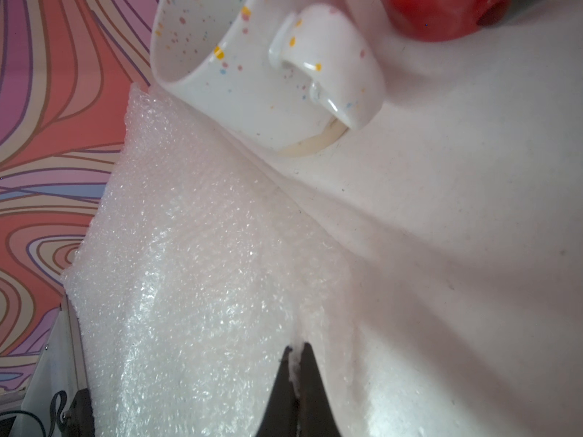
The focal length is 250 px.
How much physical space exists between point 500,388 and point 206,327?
0.183 m

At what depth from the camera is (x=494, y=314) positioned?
0.099 meters

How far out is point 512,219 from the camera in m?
0.100

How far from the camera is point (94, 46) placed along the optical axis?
1.105ft

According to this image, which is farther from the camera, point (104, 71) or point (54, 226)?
point (54, 226)

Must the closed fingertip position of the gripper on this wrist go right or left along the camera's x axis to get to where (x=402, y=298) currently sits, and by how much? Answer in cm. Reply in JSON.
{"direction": "right", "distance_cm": 5.1}

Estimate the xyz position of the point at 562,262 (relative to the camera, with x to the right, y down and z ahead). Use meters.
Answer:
(0.105, 0.016, 0.089)

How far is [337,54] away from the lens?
0.093 meters

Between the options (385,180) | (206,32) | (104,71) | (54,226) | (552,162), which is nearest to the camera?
(552,162)

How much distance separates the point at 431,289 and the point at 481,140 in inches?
2.78

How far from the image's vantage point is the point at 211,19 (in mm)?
156

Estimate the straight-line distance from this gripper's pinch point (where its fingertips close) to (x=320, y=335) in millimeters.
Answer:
52

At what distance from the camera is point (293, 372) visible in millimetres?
77

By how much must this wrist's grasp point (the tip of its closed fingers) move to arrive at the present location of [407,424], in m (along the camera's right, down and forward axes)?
(0.049, 0.039, 0.017)

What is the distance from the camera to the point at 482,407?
0.097m

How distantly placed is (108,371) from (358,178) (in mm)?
343

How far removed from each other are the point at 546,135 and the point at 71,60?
0.484 metres

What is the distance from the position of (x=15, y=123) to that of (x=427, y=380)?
509 mm

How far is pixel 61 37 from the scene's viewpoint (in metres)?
0.317

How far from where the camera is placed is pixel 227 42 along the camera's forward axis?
0.311ft

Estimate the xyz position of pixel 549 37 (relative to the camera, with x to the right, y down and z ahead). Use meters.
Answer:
(0.115, -0.075, 0.103)

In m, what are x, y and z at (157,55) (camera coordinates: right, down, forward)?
(-0.076, -0.087, 0.144)

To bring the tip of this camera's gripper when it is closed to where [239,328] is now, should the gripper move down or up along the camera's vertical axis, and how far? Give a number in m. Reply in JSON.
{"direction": "down", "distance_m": 0.022}

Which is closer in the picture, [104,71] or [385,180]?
[385,180]

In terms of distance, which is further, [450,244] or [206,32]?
[206,32]

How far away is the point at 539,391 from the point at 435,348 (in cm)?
3.5

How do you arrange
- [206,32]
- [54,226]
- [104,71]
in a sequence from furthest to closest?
[54,226] → [104,71] → [206,32]
